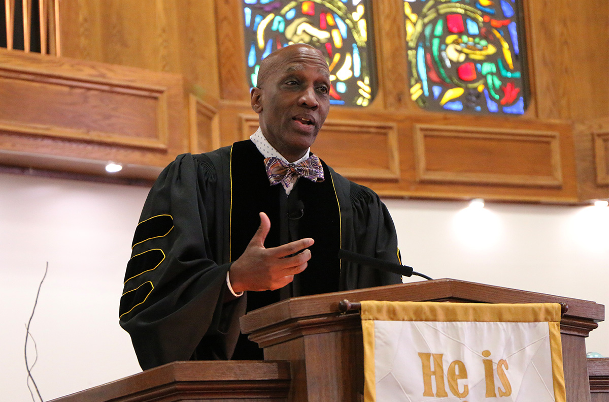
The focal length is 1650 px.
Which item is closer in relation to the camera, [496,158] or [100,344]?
[100,344]

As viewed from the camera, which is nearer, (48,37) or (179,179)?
(179,179)

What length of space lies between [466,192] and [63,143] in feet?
12.8

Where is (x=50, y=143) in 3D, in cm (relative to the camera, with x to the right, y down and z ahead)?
(-159, -36, 1038)

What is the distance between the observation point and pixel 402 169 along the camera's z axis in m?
13.0

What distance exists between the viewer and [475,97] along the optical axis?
13.9 meters

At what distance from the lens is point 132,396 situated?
3430mm

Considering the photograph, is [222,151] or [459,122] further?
[459,122]

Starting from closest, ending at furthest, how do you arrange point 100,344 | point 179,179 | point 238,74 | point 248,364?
point 248,364
point 179,179
point 100,344
point 238,74

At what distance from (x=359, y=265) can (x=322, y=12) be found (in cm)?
812

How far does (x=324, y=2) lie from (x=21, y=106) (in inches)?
159

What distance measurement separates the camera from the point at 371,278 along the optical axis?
556cm

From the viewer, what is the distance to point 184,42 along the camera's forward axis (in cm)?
1233

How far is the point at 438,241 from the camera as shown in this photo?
42.4 ft

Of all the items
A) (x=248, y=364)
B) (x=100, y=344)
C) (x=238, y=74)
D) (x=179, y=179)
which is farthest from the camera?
(x=238, y=74)

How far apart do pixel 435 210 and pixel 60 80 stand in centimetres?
368

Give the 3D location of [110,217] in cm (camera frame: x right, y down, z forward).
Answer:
(-131, 11, 1123)

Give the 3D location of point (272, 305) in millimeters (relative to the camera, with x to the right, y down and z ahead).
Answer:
(-64, 211, 3355)

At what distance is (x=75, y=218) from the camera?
11.0 meters

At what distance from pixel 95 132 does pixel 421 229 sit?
10.7 feet

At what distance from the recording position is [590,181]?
13.6 meters

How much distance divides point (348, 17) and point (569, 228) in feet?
8.25

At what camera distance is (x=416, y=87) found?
13.7 metres
